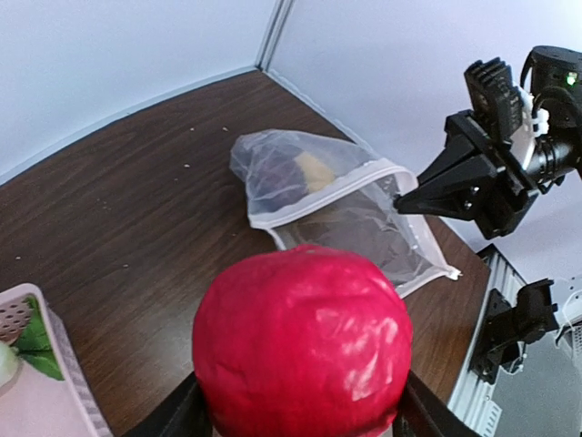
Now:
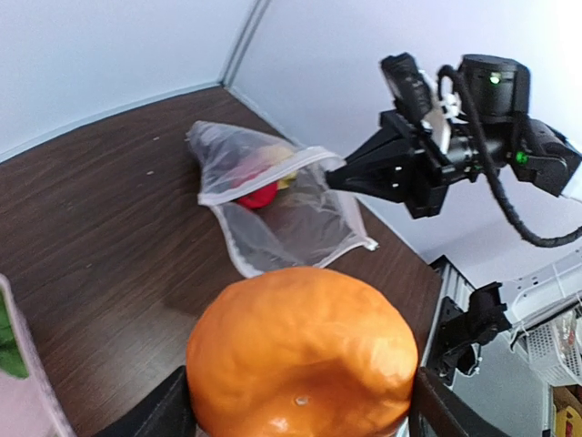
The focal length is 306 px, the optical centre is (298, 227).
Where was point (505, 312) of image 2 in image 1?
[555, 313]
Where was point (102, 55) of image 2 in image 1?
[129, 49]
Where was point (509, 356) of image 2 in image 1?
[554, 352]
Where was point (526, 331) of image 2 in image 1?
[572, 326]
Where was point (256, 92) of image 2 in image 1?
[296, 74]
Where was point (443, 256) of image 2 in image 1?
[491, 244]
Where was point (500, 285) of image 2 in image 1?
[551, 283]
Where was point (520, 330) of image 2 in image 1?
[567, 325]
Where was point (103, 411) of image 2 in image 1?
[141, 410]
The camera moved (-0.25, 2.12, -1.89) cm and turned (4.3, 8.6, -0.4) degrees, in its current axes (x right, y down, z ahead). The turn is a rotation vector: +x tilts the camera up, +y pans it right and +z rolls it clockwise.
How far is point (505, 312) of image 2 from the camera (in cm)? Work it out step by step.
Match in image 1: (555, 313)
Lens distortion: too large to triangulate
Depth ≈ 40.3 cm
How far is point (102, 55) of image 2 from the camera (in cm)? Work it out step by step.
Match in image 1: (129, 49)
Lens distortion: too large to triangulate
Depth ≈ 38.0 cm
